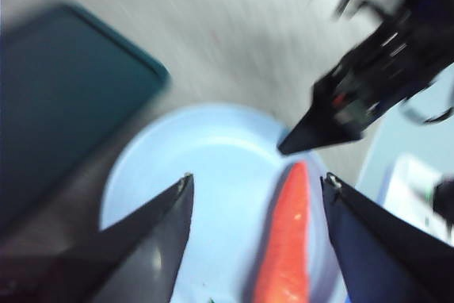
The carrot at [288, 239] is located 220 mm from the end effector's fingertips.
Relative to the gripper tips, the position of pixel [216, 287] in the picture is lower.
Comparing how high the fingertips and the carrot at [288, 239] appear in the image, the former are higher.
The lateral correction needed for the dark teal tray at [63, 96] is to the left.
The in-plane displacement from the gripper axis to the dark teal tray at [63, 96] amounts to 191 mm left and 37 mm down.
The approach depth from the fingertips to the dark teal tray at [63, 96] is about 222 mm.
